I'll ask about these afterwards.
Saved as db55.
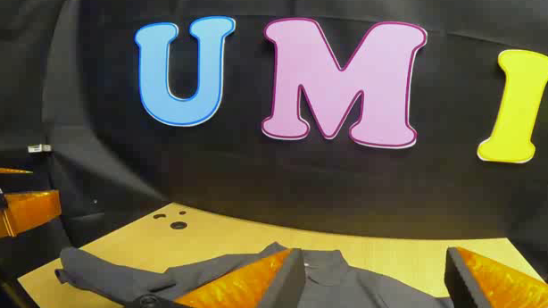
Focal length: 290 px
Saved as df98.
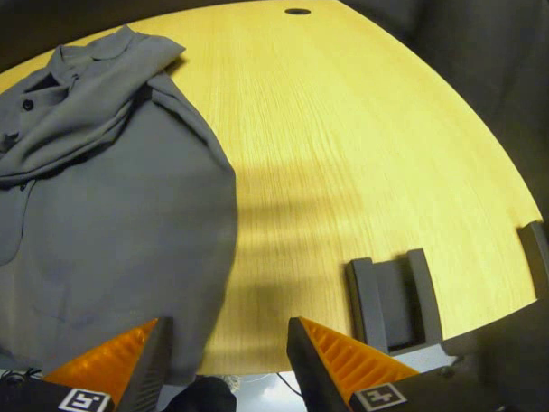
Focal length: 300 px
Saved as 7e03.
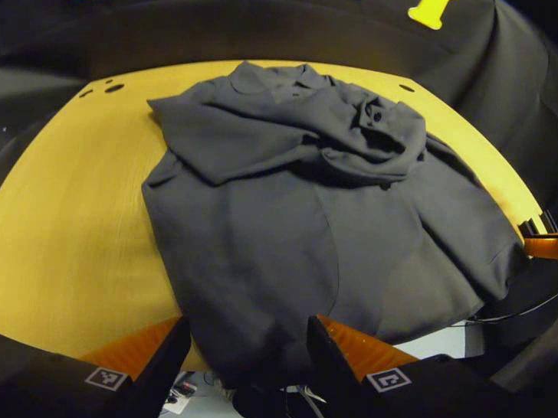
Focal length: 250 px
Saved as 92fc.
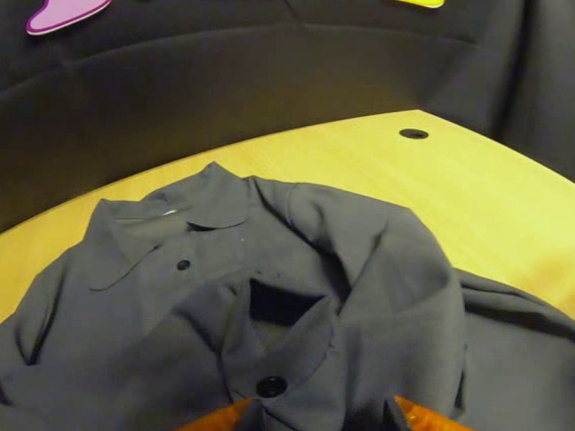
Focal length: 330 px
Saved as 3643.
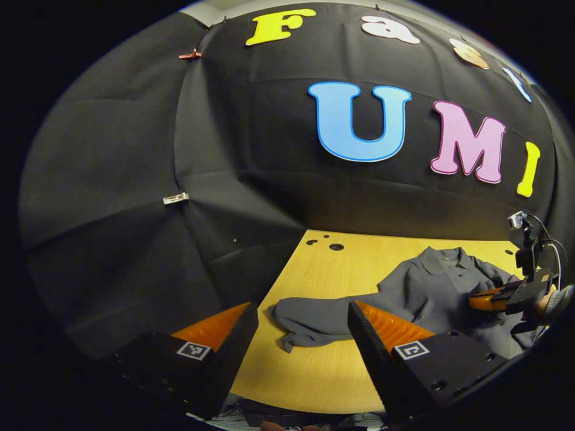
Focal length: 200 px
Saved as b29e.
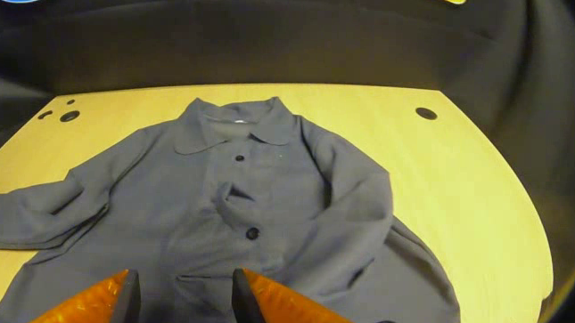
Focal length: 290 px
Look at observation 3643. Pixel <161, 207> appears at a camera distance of 20.3 cm.
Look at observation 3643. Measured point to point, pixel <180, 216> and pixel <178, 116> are 15.6 cm apart.
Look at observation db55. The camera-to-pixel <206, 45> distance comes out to 66.3 cm.
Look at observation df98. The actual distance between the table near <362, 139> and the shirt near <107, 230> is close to 24.5 cm.
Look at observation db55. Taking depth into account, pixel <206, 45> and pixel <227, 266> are 59.9 cm apart.
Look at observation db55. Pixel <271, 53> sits 62.5 cm from the camera.
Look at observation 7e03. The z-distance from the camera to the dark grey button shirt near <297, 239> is 22.8 cm.
